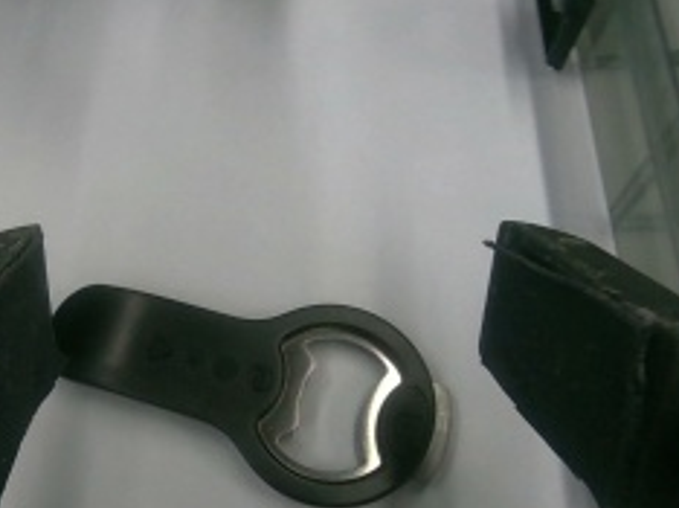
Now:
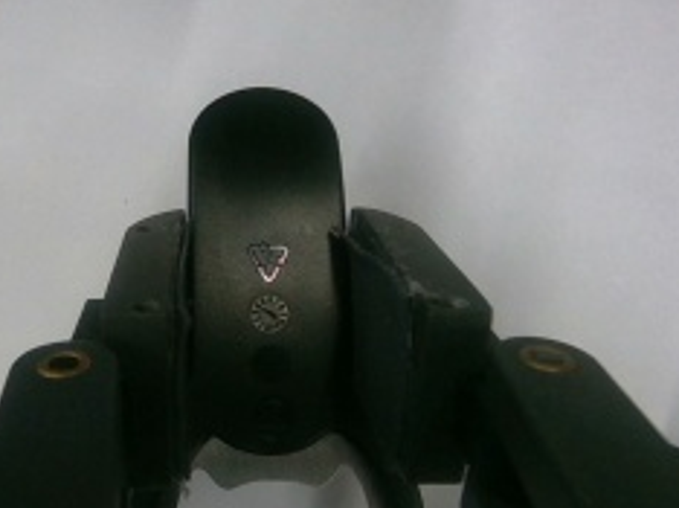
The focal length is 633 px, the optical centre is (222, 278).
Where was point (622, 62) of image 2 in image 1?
[431, 118]
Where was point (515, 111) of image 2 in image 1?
[363, 171]
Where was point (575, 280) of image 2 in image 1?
[448, 289]
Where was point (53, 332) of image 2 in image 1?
hidden
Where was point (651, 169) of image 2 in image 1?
[477, 191]
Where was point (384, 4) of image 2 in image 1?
[238, 111]
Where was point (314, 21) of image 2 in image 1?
[185, 135]
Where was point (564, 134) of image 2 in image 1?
[405, 180]
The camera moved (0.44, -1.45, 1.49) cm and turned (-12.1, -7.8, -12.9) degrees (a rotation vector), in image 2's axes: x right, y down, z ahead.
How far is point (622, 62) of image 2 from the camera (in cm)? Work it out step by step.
In image 1: (431, 118)
Lens distortion: small
Corrected for the turn = (431, 118) rotated by (12.1, 7.8, 12.9) degrees = (604, 21)
Shift in y = 21 - 62 = -41 px
Pixels from centre = 21 - 278 = -257 px
Depth = (focal length * move down - pixels from centre * move ahead) / shift = (633 * (-1.45) - (-257) * 1.49) / (-41) = (-917.85 - (-382.93)) / (-41) = -534.92 / (-41) = 13.0 cm
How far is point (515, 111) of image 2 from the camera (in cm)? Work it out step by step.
In image 1: (363, 171)
Lens distortion: small
Corrected for the turn = (363, 171) rotated by (12.1, 7.8, 12.9) degrees = (506, 68)
Shift in y = 68 - 111 = -43 px
Pixels from centre = 68 - 278 = -210 px
Depth = (focal length * move down - pixels from centre * move ahead) / shift = (633 * (-1.45) - (-210) * 1.49) / (-43) = (-917.85 - (-312.9)) / (-43) = -604.95 / (-43) = 14.1 cm
